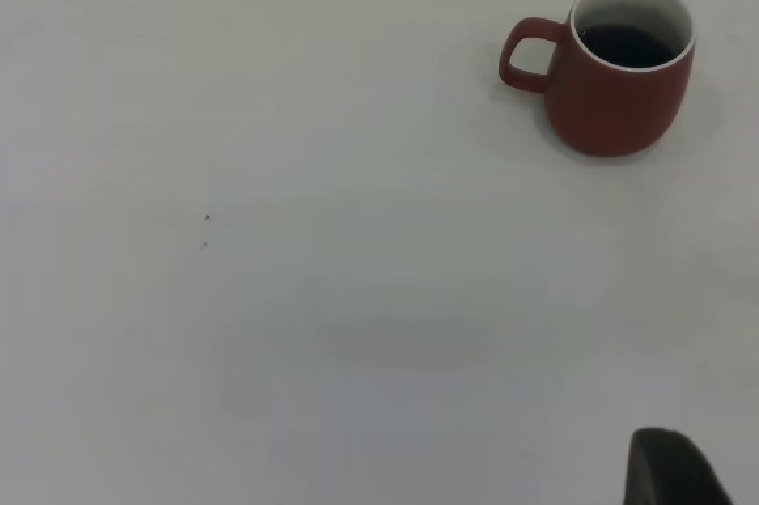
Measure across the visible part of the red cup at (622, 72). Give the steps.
True span ≈ 10.1 cm
Endpoints: (567, 17), (671, 121)
Apparent span = √((671 - 567)² + (121 - 17)²) = 147 px
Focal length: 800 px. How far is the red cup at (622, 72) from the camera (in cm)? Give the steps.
Depth = focal length · true span / apparent span = 800 · 10.1 / 147 = 55.0 cm
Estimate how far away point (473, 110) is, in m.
0.588
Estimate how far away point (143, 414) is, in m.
0.492
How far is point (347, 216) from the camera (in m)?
0.551
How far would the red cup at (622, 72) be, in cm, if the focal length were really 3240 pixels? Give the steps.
Depth = focal length · true span / apparent span = 3240 · 10.1 / 147 = 222.6 cm
